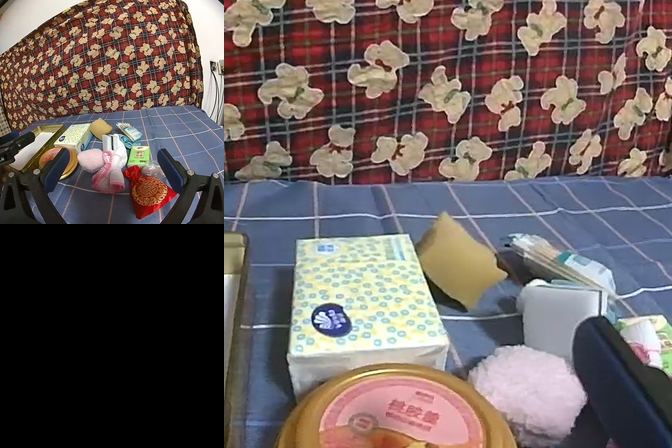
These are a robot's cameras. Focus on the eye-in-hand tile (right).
The yellow sponge at pixel (460, 268) vs the pink puff at pixel (528, 395), which is nearer the lens?
Answer: The pink puff.
What's the range from the camera to pixel (633, 187) in metres?
Answer: 0.672 metres.
Need the closer of pixel (430, 58) and the yellow tissue pack at pixel (365, 313) to the camera.
Answer: The yellow tissue pack at pixel (365, 313).
Along the viewing direction, how far away is pixel (616, 87) in metres?
Answer: 0.630 metres.
Taking pixel (254, 268) as the closer one, how much farther is pixel (562, 222) in metres?
Answer: 0.160 metres.
